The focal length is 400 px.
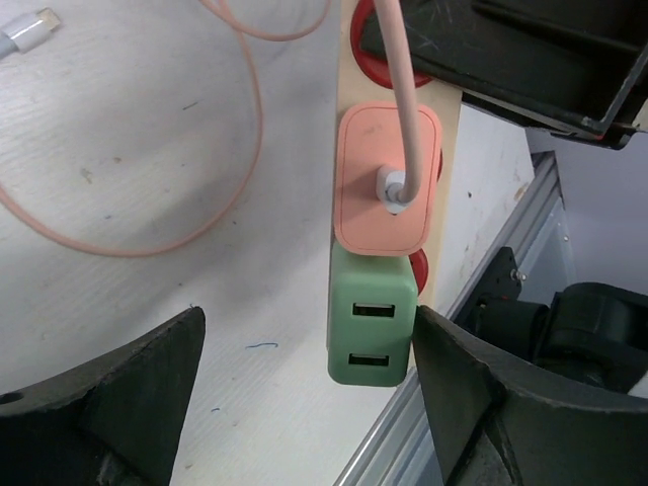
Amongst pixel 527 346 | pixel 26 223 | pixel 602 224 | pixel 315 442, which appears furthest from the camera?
pixel 602 224

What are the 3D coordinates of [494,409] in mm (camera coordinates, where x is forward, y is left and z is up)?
(78, -33, -32)

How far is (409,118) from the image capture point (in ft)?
0.306

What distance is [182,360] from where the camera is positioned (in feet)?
0.404

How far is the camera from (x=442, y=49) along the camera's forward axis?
0.407 ft

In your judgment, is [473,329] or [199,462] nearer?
[199,462]

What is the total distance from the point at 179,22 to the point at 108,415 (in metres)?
0.194

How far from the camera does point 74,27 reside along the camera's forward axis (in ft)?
0.556

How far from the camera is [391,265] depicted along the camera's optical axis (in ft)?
0.392

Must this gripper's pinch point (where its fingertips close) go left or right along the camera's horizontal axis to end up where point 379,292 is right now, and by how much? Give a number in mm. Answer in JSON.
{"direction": "right", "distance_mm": 22}

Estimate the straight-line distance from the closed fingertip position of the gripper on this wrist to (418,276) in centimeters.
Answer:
4.6

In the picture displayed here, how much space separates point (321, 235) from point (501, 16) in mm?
178

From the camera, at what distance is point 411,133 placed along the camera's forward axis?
9.4cm

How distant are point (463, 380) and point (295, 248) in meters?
0.176

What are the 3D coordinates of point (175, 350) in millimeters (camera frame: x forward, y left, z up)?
(117, 46, -31)

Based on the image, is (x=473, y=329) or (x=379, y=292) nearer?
(x=379, y=292)

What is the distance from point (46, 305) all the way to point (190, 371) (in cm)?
8.5

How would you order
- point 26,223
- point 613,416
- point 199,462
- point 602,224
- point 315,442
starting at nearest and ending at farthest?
point 613,416 < point 26,223 < point 199,462 < point 315,442 < point 602,224

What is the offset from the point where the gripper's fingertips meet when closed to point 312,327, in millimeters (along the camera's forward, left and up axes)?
(124, 4, -32)

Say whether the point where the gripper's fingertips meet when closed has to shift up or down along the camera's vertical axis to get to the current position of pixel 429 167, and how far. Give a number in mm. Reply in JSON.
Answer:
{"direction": "up", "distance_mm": 47}

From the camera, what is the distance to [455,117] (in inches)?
5.47

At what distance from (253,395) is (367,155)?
18.6 centimetres

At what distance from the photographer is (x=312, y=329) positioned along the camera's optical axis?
27.3cm

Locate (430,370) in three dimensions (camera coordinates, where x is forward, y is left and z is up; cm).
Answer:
(12.1, -3.1, -3.8)

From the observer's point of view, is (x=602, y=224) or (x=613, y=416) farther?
(x=602, y=224)

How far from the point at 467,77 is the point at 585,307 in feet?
0.941

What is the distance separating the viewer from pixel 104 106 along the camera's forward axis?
179mm
